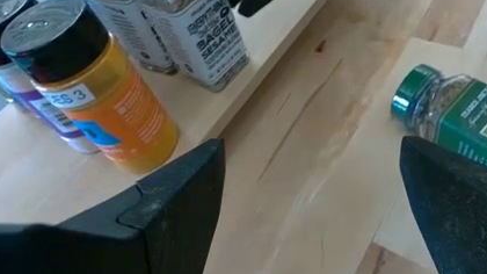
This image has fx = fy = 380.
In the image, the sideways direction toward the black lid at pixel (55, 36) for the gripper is left.
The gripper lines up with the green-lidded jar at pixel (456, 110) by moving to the right.
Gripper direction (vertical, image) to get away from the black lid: down.
